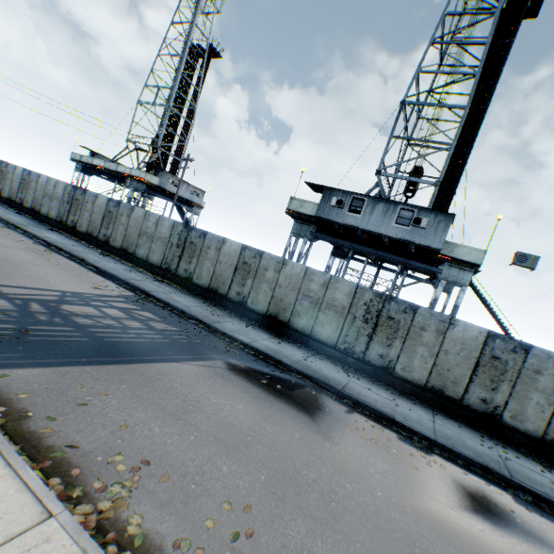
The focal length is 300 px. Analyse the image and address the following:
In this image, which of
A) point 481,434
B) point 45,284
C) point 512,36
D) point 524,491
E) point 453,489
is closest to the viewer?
point 453,489

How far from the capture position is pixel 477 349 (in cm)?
1050

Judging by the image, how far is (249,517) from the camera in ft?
13.8

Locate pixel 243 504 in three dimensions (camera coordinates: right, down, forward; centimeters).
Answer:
(-49, 339, 439)

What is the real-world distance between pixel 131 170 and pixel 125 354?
99.0ft

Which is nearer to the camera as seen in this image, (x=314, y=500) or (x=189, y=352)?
(x=314, y=500)

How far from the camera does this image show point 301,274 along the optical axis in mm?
13735

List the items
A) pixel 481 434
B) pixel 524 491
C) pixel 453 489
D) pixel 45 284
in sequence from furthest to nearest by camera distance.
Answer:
pixel 45 284 → pixel 481 434 → pixel 524 491 → pixel 453 489

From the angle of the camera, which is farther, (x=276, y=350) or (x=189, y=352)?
(x=276, y=350)

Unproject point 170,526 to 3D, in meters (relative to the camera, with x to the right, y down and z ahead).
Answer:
(-1.34, 3.14, 3.74)

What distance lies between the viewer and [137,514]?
3.76m

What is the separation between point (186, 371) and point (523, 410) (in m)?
11.0

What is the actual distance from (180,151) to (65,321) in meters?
37.1

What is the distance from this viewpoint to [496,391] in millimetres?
10123

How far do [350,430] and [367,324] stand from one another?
5.35 m

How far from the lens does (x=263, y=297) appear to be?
14513mm

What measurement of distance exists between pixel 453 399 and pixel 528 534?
16.9ft

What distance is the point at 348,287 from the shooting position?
12.7 meters

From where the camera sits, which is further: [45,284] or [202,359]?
[45,284]

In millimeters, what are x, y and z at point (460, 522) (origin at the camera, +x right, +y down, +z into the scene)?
(3501, 4688, 5491)

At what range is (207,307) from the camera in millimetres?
14524

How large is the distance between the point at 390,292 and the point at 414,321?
24.9 ft

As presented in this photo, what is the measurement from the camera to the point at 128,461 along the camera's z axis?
4.53 m
